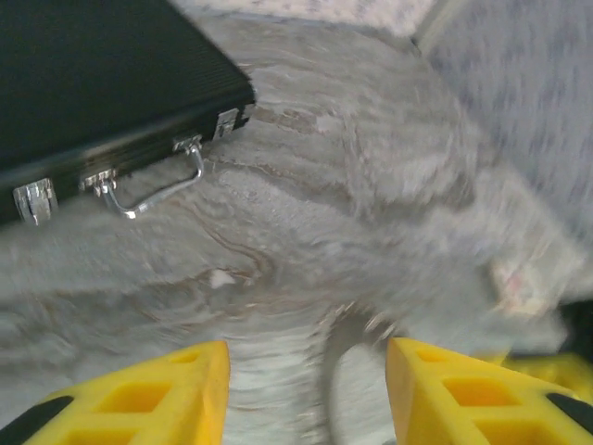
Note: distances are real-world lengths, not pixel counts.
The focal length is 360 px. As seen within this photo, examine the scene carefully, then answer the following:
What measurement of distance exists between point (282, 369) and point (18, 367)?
0.194 m

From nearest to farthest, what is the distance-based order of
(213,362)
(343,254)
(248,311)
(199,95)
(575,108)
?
(213,362) → (248,311) → (199,95) → (343,254) → (575,108)

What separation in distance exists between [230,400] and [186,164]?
238 millimetres

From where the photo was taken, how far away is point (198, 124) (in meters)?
0.366

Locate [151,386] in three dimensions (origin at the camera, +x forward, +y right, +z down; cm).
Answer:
(7.2, -3.0, 3.2)

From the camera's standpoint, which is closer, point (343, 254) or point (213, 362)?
point (213, 362)

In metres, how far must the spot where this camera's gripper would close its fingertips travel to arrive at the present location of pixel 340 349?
0.271

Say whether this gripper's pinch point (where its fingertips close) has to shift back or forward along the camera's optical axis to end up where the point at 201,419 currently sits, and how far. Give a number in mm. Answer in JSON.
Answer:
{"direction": "back", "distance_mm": 22}

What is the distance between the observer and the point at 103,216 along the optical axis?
32.8cm

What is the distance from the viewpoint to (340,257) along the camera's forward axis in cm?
40.5

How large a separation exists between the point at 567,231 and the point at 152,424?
740 millimetres

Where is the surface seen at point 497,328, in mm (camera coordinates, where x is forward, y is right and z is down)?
(437, 238, 128)

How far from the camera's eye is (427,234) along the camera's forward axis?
478 millimetres

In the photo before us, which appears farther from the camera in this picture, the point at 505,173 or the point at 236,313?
the point at 505,173

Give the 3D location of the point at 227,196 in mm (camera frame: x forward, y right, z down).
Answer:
(391, -79, -29)

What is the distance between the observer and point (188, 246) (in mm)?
344

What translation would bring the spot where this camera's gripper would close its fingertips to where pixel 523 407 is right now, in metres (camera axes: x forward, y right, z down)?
(-0.033, 0.036, -0.004)

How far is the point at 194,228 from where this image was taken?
0.356m

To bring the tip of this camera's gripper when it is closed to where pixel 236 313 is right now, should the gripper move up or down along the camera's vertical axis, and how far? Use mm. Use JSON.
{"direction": "down", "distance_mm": 47}

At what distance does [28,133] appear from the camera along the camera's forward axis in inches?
10.70

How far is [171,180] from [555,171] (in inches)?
26.61

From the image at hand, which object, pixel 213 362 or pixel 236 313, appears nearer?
pixel 213 362

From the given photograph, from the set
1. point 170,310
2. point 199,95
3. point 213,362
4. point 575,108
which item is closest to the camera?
point 213,362

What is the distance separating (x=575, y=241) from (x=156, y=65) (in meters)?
0.685

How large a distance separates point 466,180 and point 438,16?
444mm

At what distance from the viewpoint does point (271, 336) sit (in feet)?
1.079

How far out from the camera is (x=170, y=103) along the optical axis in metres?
0.342
